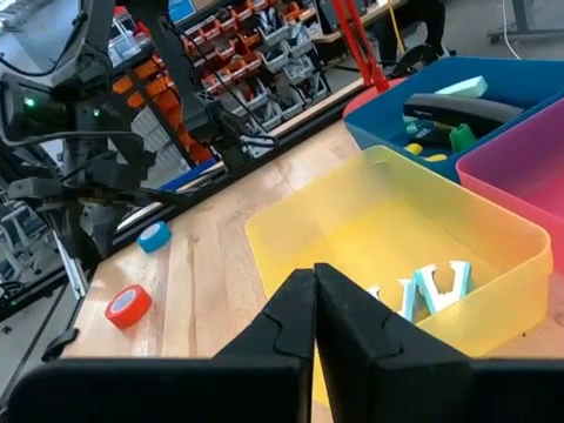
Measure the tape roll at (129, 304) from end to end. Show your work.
Real size ≈ 5.9 cm
Edges: (112, 322), (144, 290)
Apparent size = √((144 - 112)² + (322 - 290)²) = 45 px
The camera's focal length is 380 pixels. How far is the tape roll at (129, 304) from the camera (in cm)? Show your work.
Depth = focal length × real size / apparent size = 380 × 5.9 / 45 = 49.8 cm
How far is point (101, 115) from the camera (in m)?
0.513
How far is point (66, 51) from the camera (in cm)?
52.7
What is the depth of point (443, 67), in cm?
55.8
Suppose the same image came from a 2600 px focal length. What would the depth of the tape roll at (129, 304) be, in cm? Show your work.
Depth = focal length × real size / apparent size = 2600 × 5.9 / 45 = 340.9 cm
